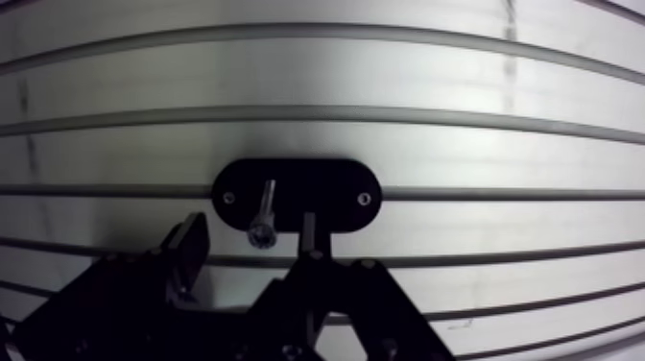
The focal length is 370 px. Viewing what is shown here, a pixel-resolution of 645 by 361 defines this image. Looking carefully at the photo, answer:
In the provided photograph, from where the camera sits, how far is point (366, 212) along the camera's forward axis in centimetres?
22.2

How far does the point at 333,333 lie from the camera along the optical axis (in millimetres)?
265

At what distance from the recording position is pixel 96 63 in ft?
0.663

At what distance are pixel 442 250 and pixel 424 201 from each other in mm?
39

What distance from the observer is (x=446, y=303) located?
25.9 centimetres

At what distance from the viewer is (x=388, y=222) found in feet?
0.780

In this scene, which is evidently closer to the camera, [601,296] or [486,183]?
[486,183]

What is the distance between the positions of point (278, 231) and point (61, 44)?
204 mm

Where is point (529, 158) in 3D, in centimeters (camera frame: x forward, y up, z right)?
(22.4, 2.2, 14.6)

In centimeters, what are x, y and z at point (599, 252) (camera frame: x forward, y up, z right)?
(25.2, -5.5, 24.8)

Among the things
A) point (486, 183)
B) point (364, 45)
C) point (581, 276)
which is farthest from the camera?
point (581, 276)

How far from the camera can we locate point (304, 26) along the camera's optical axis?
0.203m

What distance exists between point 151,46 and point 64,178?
119mm

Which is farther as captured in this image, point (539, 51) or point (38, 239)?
point (38, 239)

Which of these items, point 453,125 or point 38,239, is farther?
point 38,239

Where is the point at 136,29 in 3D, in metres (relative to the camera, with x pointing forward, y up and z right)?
(0.197, 0.102, -0.115)

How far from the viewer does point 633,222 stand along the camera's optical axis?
0.241 metres

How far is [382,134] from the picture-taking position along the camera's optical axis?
0.220m

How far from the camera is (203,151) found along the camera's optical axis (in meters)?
0.222

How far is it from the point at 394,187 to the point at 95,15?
0.233 meters

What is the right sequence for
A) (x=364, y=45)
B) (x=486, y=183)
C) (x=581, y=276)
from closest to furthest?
(x=364, y=45) < (x=486, y=183) < (x=581, y=276)

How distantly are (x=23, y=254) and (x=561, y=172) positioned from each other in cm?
44.9

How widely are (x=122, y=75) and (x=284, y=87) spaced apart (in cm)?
10.8
